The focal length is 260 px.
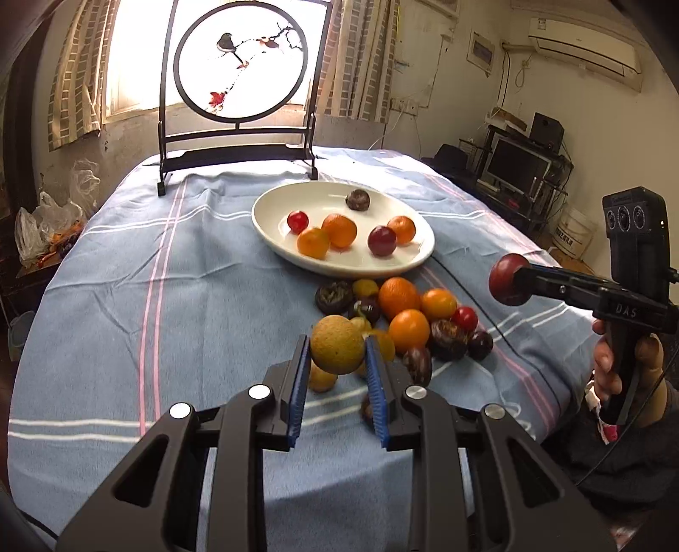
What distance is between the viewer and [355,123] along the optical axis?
1222 mm

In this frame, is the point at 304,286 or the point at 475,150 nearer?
the point at 304,286

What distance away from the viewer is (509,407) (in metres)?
0.173

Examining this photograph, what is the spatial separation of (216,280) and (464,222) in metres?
0.494

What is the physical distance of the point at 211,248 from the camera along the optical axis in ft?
0.950

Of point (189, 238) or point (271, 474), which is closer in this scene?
point (271, 474)

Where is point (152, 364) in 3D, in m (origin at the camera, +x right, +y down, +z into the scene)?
(-0.155, 0.072, 0.172)

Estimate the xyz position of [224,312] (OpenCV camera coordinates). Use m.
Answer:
(-0.108, 0.032, 0.233)

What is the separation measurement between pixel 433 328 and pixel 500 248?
0.337 metres

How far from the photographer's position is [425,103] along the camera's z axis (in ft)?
4.137

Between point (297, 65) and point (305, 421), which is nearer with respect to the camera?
point (305, 421)

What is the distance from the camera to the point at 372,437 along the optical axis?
16.1cm

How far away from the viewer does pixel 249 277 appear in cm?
27.0

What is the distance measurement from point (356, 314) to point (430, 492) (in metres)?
0.196

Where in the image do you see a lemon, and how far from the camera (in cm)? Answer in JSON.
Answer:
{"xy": [335, 345], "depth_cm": 10.9}

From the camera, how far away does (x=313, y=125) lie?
1.762ft

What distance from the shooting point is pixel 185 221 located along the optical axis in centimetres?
33.9

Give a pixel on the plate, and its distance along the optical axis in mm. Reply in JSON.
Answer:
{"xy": [297, 259], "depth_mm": 264}

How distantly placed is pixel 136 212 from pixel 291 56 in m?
0.463
